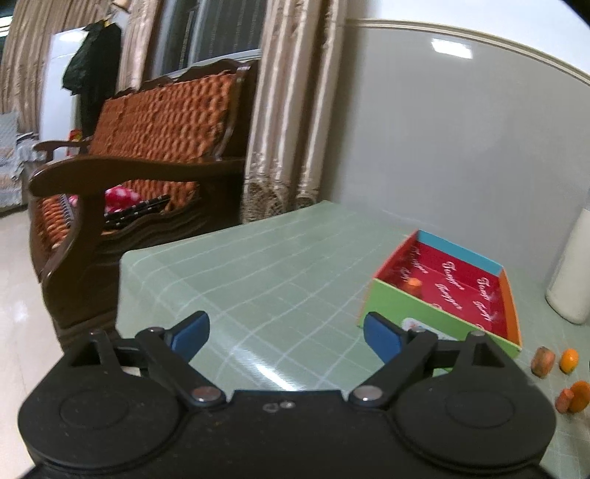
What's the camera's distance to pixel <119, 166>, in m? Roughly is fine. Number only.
0.46
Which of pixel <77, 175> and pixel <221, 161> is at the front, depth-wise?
pixel <77, 175>
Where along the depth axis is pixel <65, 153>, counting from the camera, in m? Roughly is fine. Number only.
1.53
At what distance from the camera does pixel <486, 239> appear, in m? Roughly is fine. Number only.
0.52
